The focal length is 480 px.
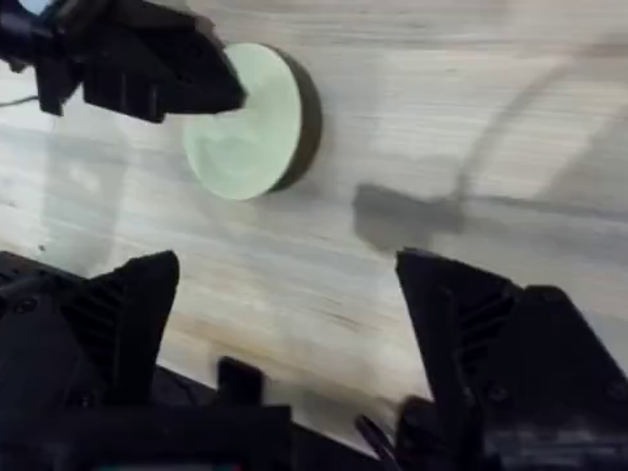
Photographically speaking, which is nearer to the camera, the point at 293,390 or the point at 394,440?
the point at 394,440

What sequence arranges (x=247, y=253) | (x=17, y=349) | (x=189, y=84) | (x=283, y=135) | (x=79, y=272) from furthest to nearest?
(x=79, y=272) → (x=247, y=253) → (x=283, y=135) → (x=189, y=84) → (x=17, y=349)

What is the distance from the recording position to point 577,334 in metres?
0.133

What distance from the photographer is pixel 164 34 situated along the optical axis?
1.079 feet

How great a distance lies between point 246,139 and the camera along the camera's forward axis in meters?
0.351

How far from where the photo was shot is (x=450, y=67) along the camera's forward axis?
0.299 meters

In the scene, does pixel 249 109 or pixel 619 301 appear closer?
pixel 619 301

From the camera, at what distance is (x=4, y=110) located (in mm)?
490

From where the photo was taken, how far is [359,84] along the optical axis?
32.5 centimetres

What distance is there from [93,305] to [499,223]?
248 millimetres

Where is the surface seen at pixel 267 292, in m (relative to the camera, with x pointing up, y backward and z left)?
(-0.048, -0.402, 0.039)

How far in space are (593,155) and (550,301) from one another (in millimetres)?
174

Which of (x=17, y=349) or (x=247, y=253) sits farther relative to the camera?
(x=247, y=253)

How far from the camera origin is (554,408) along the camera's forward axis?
0.113 m

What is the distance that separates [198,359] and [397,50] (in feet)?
1.068

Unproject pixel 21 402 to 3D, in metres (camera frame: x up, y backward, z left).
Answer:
(-0.040, -0.111, 0.070)

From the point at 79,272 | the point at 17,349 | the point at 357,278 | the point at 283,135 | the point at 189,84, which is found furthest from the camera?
the point at 79,272

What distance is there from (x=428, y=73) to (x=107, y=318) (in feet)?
0.805

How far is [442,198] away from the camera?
1.051ft

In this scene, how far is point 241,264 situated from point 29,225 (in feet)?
0.940

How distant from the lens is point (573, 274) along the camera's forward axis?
0.981 feet

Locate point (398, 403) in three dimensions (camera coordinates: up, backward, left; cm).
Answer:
(-12.9, -37.3, -6.4)
